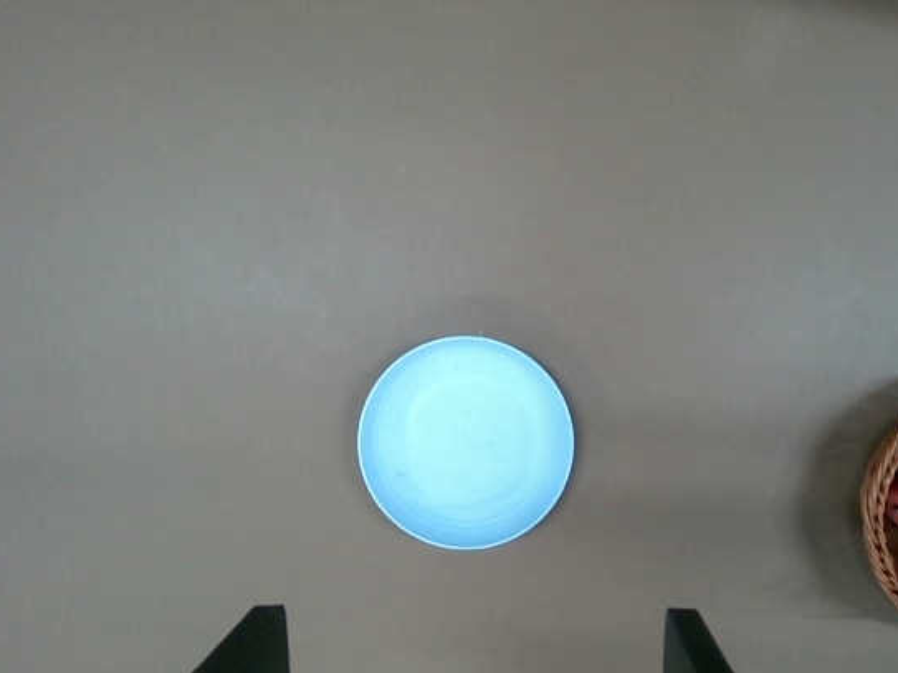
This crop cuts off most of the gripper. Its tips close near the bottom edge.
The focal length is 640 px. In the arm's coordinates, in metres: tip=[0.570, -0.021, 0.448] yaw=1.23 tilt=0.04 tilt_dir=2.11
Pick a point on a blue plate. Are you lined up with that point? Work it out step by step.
Blue plate: at (465, 440)
Going straight down, the gripper lands at: (493, 445)
Gap right in the picture ≈ -0.025 m
Gap up in the picture ≈ 0.005 m
Picture right, in the arm's axes = (cos(yaw), sin(yaw)) = (cos(1.23), sin(1.23)) = (0.334, 0.942)
Picture up, in the arm's axes = (-sin(yaw), cos(yaw)) = (-0.942, 0.334)
Move = gap right × picture right + gap up × picture up = -0.025 × (0.334, 0.942) + 0.005 × (-0.942, 0.334) = (-0.013, -0.022) m
Goal = tip + move = (0.570, -0.021) + (-0.013, -0.022) = (0.557, -0.043) m
Distance to move = √((-0.013)² + (-0.022)²) = 0.026 m
Lined up (within 0.02 m)? 0.026 ≥ 0.02, so no
